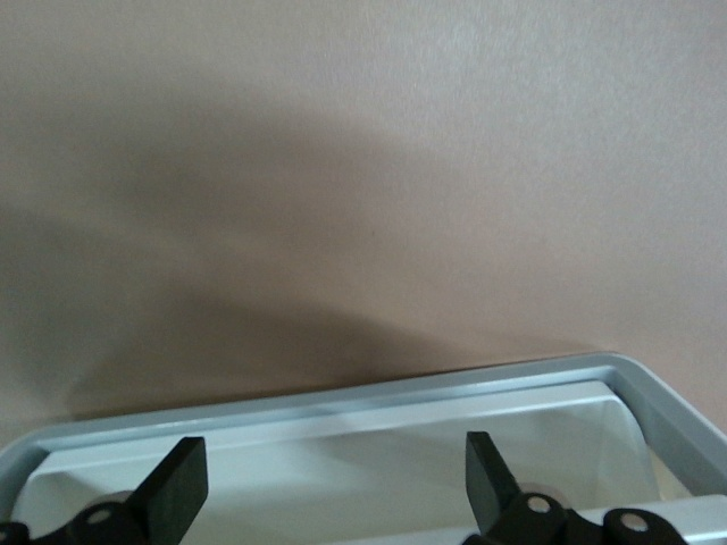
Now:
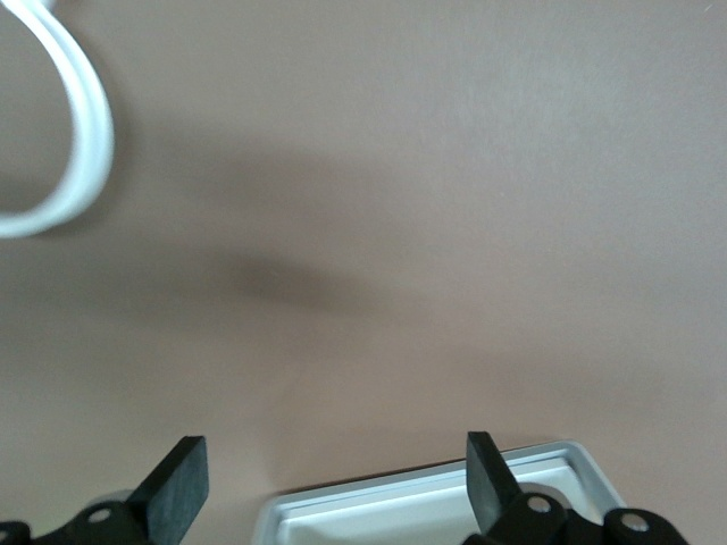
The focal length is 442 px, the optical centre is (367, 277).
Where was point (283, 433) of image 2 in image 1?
[51, 293]
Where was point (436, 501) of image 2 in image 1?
[353, 453]
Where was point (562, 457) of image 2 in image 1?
[603, 380]
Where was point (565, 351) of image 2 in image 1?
[647, 154]
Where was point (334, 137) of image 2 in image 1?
out of view
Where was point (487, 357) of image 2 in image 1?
[484, 150]
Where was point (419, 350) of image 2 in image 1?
[338, 116]
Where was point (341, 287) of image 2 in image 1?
out of view
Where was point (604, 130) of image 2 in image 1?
out of view
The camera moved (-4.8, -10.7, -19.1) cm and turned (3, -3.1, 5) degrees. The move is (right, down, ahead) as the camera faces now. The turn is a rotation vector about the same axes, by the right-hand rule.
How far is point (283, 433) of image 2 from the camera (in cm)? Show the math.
Same point in image 1: (51, 293)
Lens distortion: small
With the camera's turn undone = (51, 293) rotated by (-3, 3.1, -5) degrees = (88, 341)
Parallax in x = 88 − 283 = -195 px
Pixels from centre = 88 − 367 = -279 px
Depth = (focal length × move right − pixels from centre × move ahead) ÷ parallax = (442 × (-4.8) − (-279) × (-19.1)) ÷ (-195) = (-2121.6 − 5328.9) ÷ (-195) = -7450.5 ÷ (-195) = 38.2 cm
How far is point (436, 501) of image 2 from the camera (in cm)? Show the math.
Same point in image 1: (353, 453)
Lens distortion: small
With the camera's turn undone = (353, 453) rotated by (-3, 3.1, -5) degrees = (394, 480)
Parallax in x = 394 − 436 = -42 px
Pixels from centre = 394 − 367 = 27 px
Depth = (focal length × move right − pixels from centre × move ahead) ÷ parallax = (442 × (-4.8) − 27 × (-19.1)) ÷ (-42) = (-2121.6 − (-515.7)) ÷ (-42) = -1605.9 ÷ (-42) = 38.2 cm
